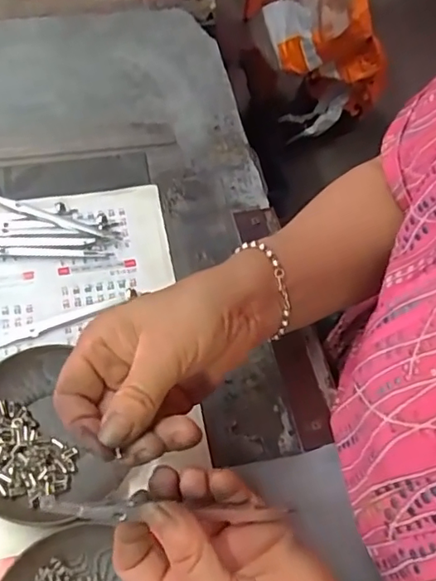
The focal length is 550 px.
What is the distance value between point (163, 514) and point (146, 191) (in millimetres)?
295

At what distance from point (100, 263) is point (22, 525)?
0.200 meters

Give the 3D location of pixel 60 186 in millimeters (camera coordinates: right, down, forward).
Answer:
(-140, -90, 466)

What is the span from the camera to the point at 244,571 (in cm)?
27.2

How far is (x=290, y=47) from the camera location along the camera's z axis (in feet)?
3.568

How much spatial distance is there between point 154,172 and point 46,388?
218mm

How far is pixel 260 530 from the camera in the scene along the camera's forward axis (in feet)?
0.913

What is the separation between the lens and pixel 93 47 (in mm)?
565

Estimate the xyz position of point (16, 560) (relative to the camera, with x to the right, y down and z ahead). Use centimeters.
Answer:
(-12.0, 16.0, 31.5)

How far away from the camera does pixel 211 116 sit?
0.527 m

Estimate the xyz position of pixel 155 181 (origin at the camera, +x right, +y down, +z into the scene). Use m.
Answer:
(-0.059, -0.097, 0.483)

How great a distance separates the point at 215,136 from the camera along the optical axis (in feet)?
1.695

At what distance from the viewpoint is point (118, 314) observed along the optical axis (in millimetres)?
291

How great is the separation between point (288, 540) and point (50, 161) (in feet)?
1.213

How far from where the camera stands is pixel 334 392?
0.402 meters

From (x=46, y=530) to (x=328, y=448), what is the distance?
0.624 feet

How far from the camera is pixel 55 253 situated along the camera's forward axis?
1.418 feet
